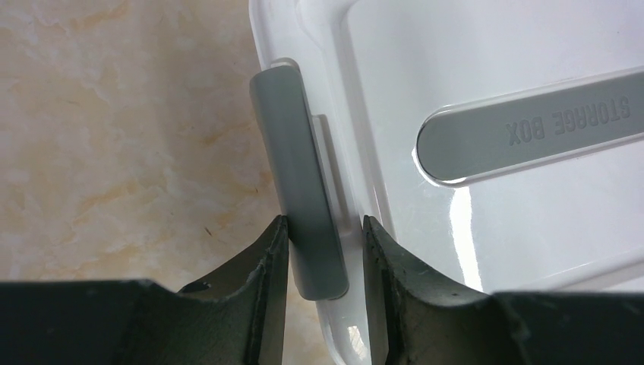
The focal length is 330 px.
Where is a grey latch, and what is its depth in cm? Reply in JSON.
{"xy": [278, 95], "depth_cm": 12.8}
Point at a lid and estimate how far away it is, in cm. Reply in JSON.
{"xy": [475, 94], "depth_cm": 15.4}
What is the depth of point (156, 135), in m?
0.28
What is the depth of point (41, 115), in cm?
26.6
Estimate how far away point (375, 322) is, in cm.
10.8
